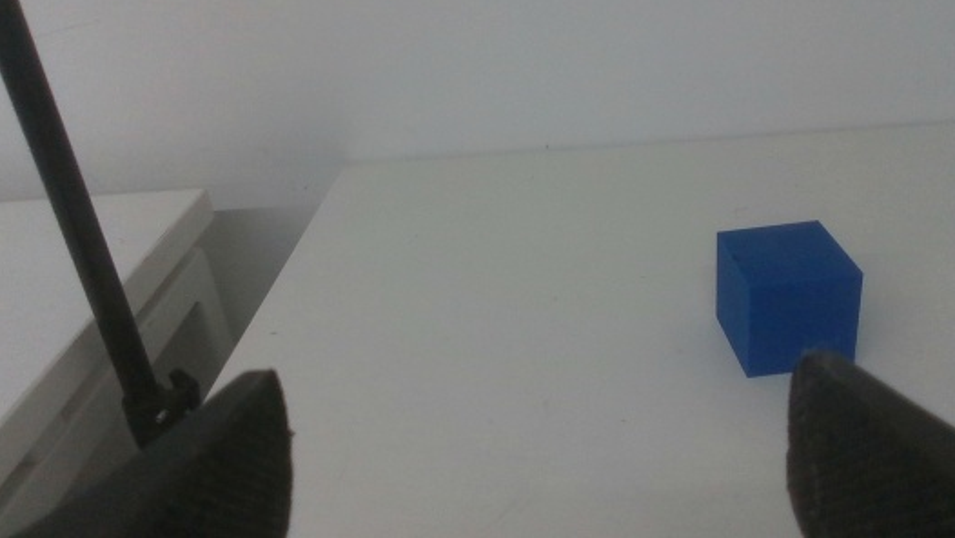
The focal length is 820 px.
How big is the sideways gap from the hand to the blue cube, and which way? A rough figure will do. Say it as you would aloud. Five inches to the right
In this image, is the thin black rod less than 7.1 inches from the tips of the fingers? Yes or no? No
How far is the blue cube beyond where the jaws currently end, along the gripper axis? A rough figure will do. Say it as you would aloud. Nine inches
